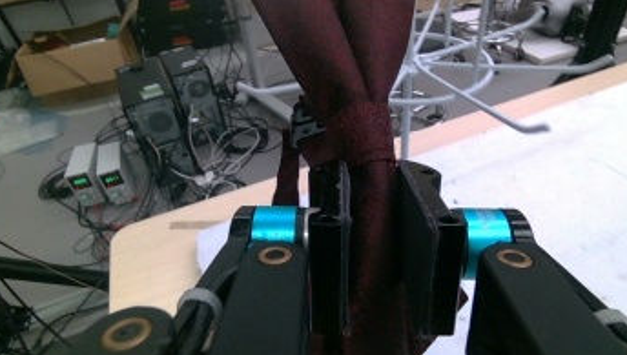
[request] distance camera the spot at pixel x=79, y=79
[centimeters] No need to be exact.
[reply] 211 cm
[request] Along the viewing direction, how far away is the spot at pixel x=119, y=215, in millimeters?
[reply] 1472 mm
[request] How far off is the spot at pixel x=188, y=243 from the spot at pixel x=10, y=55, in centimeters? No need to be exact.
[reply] 258 cm
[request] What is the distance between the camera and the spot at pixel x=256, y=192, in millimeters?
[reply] 503 mm
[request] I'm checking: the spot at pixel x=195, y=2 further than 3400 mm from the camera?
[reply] no
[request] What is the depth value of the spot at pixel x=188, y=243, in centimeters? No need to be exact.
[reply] 45 cm
